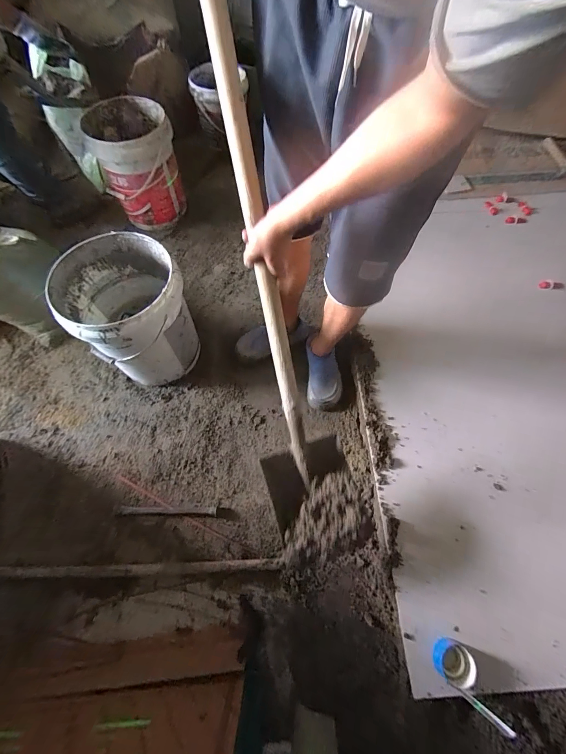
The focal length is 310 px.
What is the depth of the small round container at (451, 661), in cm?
68.1
